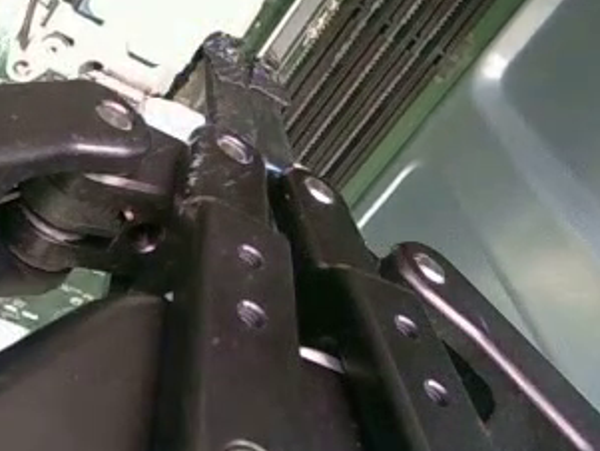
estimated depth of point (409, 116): 26 centimeters.
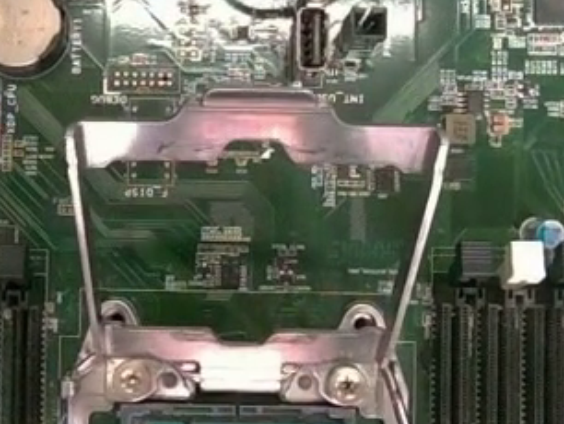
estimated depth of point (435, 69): 17 centimeters.
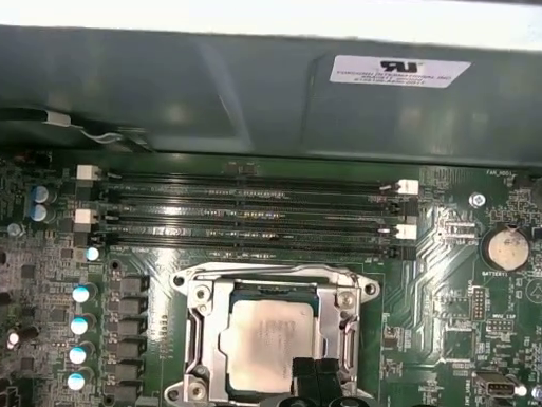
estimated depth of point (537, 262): 20 centimeters.
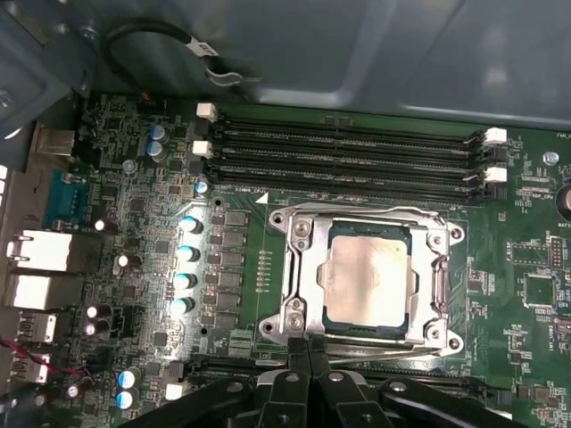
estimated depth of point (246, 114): 19 centimeters.
